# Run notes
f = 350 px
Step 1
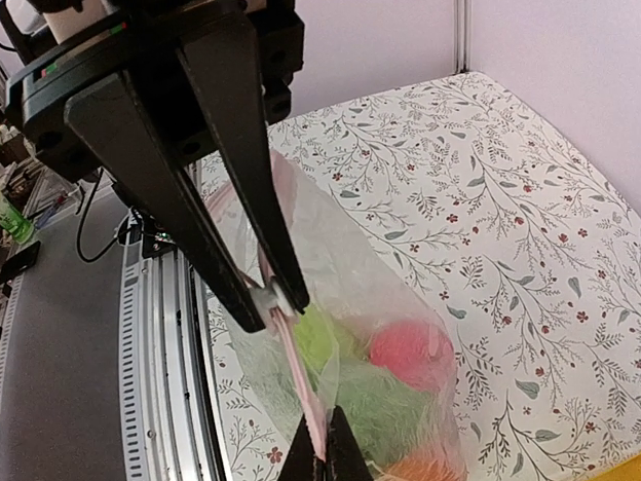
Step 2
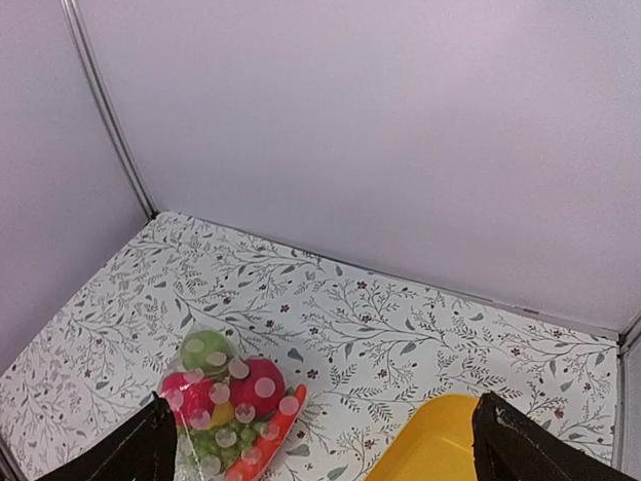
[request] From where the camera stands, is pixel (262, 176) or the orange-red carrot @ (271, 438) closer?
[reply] The orange-red carrot @ (271, 438).
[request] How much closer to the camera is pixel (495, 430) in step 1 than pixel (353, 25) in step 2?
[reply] 3.1 inches.
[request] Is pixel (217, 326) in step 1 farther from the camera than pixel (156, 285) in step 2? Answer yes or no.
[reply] No.
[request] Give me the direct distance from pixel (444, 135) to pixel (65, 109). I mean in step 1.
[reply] 25.1 inches.
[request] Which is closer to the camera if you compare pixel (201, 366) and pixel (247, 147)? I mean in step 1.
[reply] Pixel (247, 147).
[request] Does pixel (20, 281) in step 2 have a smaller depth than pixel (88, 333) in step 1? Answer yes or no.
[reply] No.
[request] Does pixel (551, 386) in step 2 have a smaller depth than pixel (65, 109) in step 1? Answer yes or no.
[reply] No.
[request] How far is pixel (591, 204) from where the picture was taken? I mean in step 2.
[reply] 15.0 inches.
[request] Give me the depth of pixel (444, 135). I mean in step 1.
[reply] 24.0 inches.
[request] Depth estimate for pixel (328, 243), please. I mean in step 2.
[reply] 27.0 inches.
